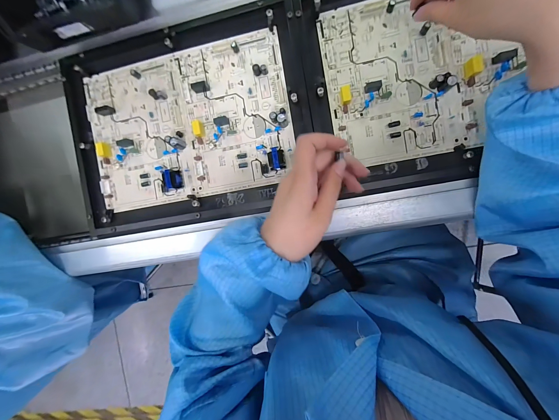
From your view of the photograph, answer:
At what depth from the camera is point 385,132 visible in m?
0.306

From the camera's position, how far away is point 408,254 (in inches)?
17.17

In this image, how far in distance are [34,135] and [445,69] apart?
711mm

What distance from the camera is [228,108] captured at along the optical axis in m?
0.333

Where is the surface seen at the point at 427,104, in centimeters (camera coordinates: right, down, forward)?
(17.9, -12.8, 29.7)

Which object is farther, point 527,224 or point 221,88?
point 221,88

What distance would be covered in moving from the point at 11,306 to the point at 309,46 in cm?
50.7

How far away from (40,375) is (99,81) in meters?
0.449

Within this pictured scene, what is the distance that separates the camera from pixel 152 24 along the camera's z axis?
0.333 metres

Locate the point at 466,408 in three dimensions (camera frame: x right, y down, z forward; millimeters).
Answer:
(117, 124, 154)

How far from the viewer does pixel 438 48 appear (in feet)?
0.958

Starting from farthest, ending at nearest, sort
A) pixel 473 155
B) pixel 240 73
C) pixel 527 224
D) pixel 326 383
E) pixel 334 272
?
pixel 334 272 > pixel 240 73 > pixel 473 155 > pixel 527 224 > pixel 326 383

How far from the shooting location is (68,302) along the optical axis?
0.367 meters

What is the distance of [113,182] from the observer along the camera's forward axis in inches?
14.16

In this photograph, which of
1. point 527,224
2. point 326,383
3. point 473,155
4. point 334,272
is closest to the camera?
point 326,383

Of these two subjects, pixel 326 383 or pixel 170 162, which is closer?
pixel 326 383

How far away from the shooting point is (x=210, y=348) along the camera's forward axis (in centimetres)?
28.2

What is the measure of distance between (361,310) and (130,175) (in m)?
0.360

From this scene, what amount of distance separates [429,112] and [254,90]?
0.221 m

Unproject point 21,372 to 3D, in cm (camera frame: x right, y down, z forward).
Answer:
(-36.4, 22.8, 34.5)

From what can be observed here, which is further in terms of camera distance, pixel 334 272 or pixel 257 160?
pixel 334 272

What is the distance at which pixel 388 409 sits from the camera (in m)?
0.183

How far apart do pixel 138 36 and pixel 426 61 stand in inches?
15.16
